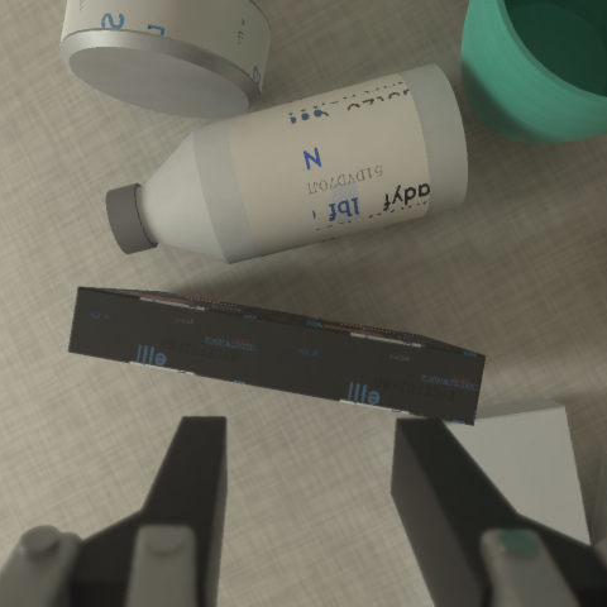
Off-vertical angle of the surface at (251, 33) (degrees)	26
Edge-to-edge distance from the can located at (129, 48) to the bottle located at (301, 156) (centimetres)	0.4
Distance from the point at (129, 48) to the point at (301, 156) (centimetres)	7.4
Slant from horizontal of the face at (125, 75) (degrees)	90
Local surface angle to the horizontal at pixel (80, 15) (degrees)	34
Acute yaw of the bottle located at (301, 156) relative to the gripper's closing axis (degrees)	14
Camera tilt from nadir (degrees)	1
